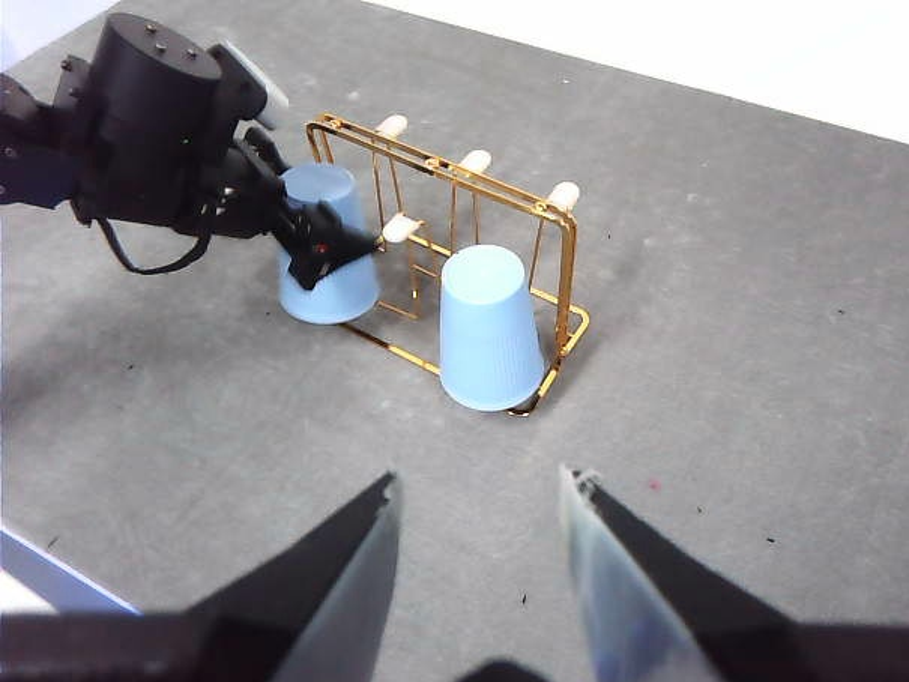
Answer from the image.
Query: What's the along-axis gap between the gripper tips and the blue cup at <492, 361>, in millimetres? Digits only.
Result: 328
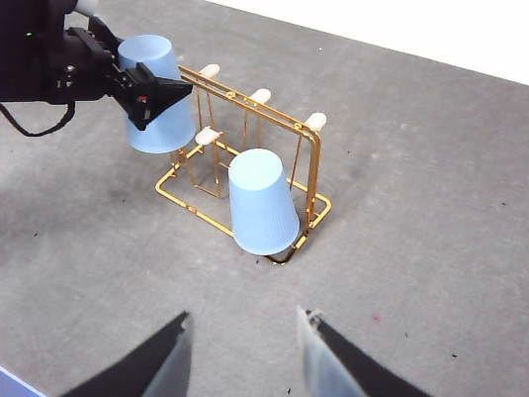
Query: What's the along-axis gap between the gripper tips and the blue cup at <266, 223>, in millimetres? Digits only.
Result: 323
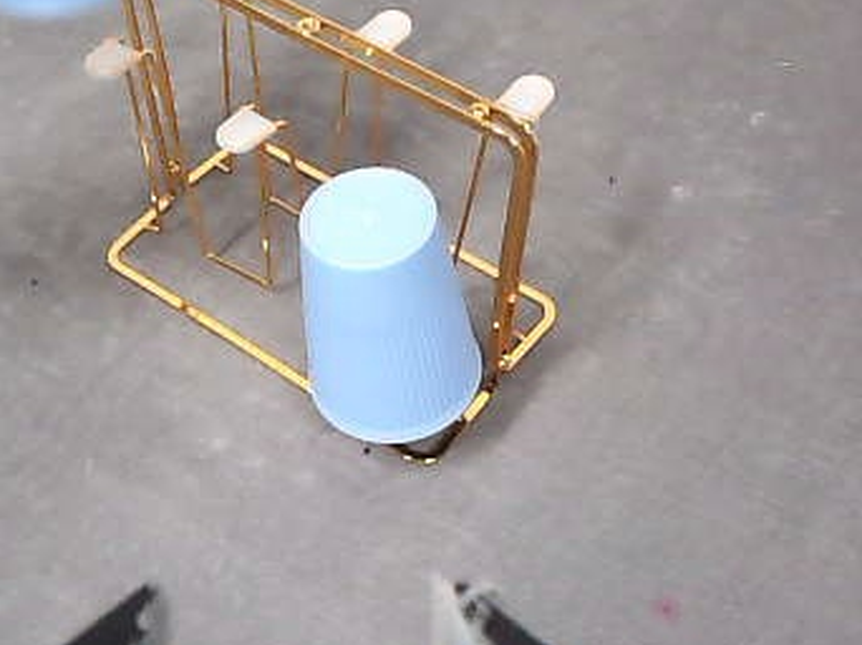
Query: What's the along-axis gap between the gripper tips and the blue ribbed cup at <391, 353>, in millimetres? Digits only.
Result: 324
